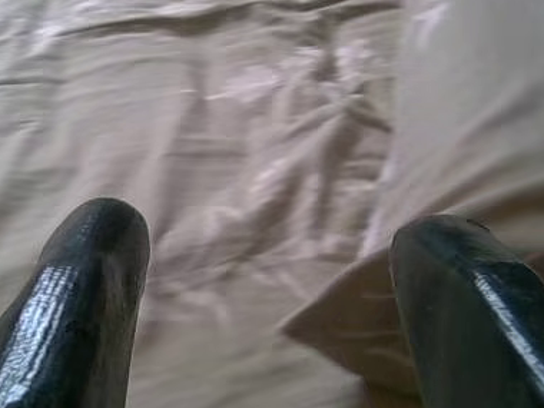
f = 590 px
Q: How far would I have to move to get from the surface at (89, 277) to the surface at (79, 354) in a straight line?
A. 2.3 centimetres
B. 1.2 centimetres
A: B
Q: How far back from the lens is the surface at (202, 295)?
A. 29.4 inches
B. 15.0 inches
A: B
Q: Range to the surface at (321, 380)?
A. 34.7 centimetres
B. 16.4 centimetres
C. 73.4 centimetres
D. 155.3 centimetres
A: A
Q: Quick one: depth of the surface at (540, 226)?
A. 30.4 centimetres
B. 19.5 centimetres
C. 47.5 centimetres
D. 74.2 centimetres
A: A
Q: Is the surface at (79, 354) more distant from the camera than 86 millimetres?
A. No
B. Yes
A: A
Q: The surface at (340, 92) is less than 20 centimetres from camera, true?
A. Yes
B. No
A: B
